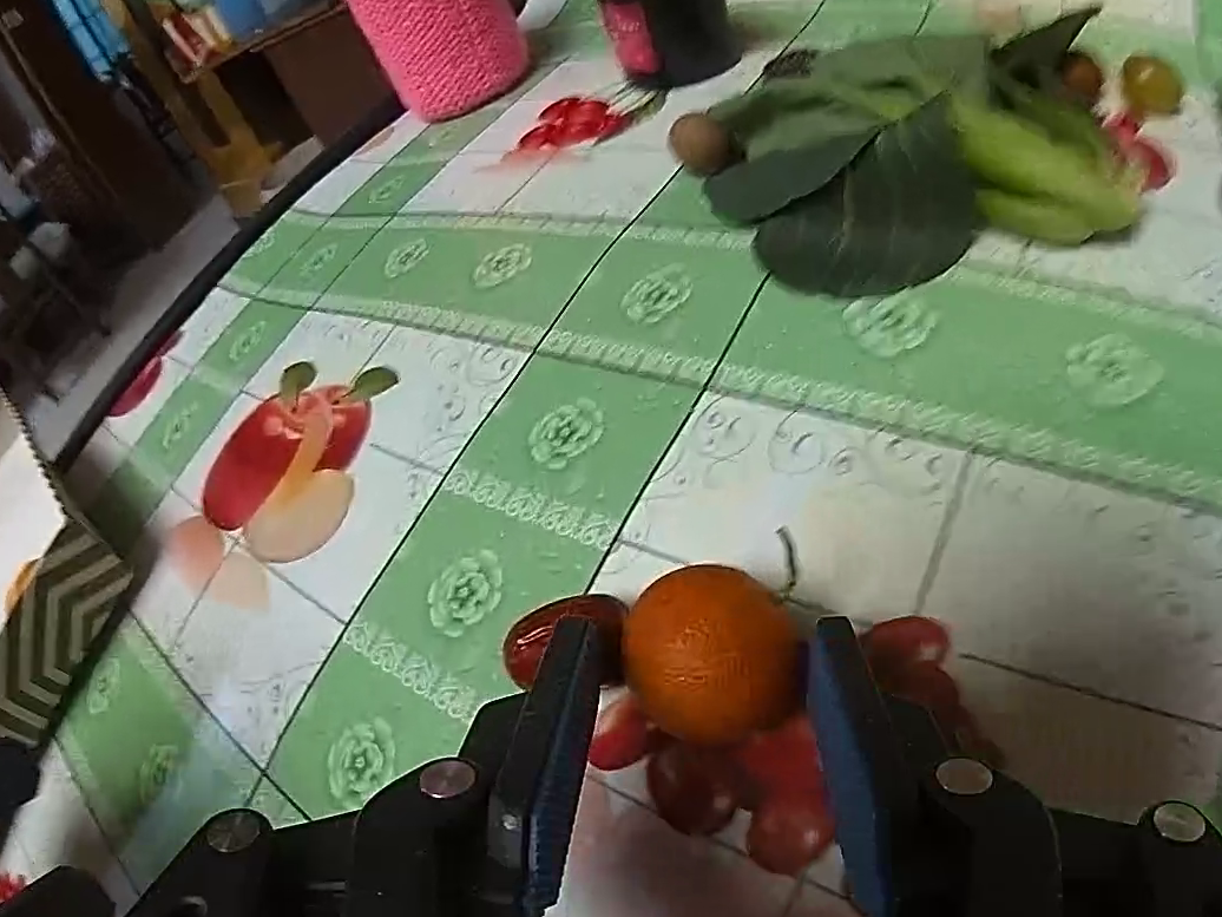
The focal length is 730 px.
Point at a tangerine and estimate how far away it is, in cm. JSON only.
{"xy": [711, 652], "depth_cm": 11.1}
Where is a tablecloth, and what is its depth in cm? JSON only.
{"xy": [1098, 445], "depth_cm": 14.2}
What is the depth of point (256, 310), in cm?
29.2
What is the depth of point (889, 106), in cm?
18.4
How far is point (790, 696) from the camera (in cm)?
11.6
